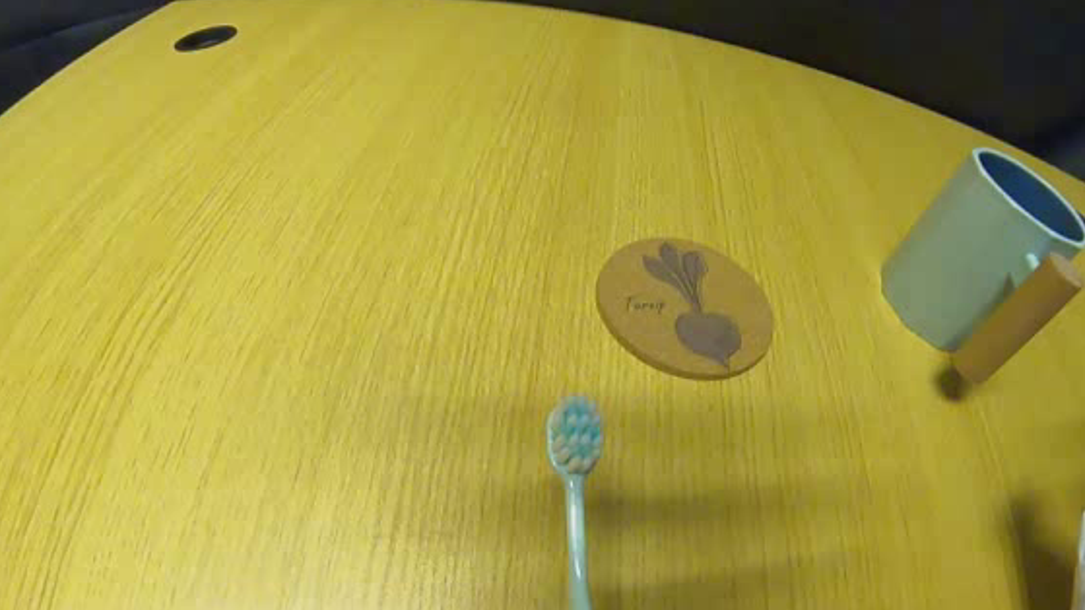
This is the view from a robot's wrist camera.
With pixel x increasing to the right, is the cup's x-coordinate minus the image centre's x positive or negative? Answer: positive
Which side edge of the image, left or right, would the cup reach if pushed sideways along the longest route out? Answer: left
